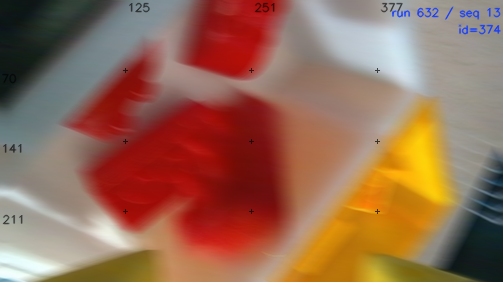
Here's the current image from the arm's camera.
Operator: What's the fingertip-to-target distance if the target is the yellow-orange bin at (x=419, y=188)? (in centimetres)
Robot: 18.9 centimetres
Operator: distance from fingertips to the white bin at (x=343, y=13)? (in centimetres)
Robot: 11.3 centimetres
